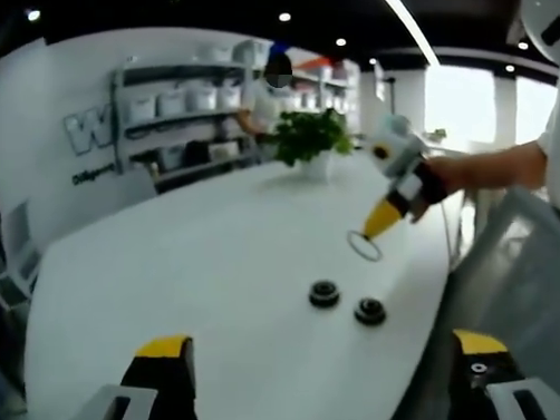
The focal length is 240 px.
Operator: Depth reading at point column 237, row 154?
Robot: 9.1 feet.
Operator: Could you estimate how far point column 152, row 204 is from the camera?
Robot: 3.1 feet.
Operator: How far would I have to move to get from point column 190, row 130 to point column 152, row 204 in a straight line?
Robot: 6.6 feet.
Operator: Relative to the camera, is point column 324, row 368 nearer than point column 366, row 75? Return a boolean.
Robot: True
